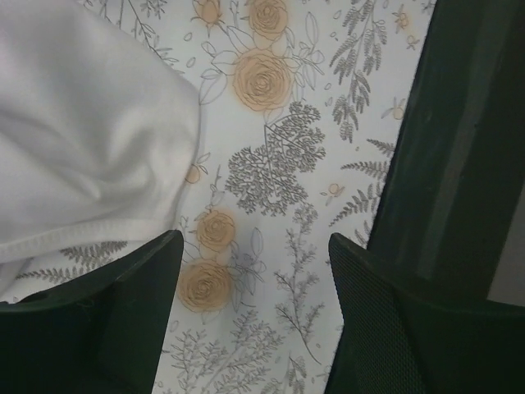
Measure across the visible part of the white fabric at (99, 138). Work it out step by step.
Real size ≈ 13.0 cm
Opposite edges: (99, 18), (99, 240)
Apparent size = 240 − 18 = 222 px
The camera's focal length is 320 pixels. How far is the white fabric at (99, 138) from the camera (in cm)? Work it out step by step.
Distance from the camera = focal length × real size / apparent size = 320 × 13.0 / 222 = 18.7 cm
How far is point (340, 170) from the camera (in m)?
0.233
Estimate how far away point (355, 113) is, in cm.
22.9
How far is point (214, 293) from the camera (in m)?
0.230
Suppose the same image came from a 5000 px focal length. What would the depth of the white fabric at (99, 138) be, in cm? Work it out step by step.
Distance from the camera = focal length × real size / apparent size = 5000 × 13.0 / 222 = 292.8 cm
